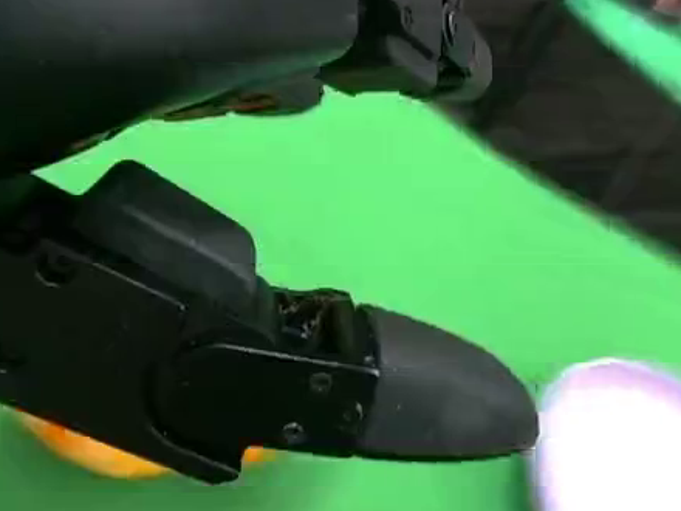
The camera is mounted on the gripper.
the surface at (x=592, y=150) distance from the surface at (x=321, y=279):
76.0 cm
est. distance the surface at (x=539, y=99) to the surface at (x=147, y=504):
87.4 cm
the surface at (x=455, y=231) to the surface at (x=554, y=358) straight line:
10.8 cm
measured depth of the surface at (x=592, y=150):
93.6 cm
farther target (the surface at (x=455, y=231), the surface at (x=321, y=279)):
the surface at (x=455, y=231)
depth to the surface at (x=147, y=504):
20.1 cm
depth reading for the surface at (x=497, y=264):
40.4 cm
